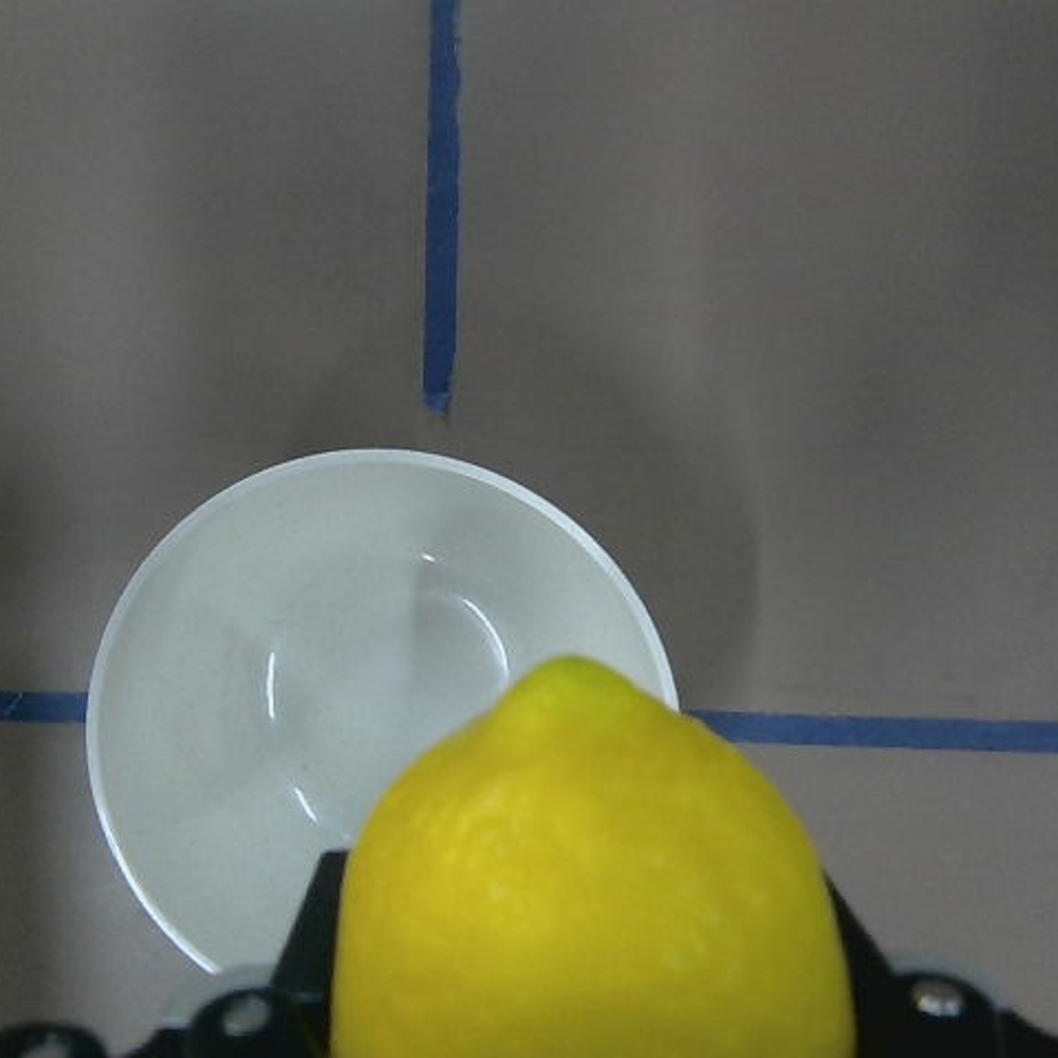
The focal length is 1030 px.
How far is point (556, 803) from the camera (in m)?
0.141
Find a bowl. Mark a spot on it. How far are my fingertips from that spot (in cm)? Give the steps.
Where the fingertips would meet: at (560, 898), depth ≈ 16.0 cm
Bowl: at (344, 605), depth ≈ 32.5 cm
Forward = object depth − fingertip depth = 32.5 − 16.0 = 16.5 cm
Right of the fingertips ≈ -5.6 cm
Down from the fingertips ≈ -3.4 cm
Total distance = √(forward² + right² + down²) = √(16.5² + (-5.6)² + (-3.4)²) = 17.8 cm
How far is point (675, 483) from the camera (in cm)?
31.7
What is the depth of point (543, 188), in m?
0.310
